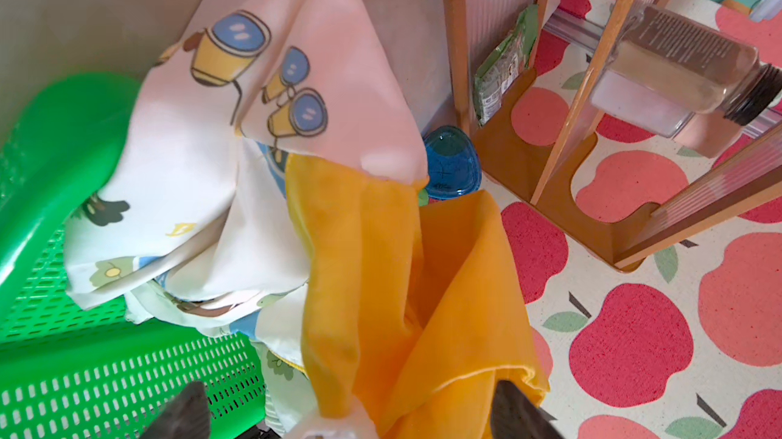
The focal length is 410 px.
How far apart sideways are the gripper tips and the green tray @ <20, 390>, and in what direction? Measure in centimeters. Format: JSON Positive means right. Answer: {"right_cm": -21.1}
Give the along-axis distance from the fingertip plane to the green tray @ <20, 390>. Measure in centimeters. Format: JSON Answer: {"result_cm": 11.0}
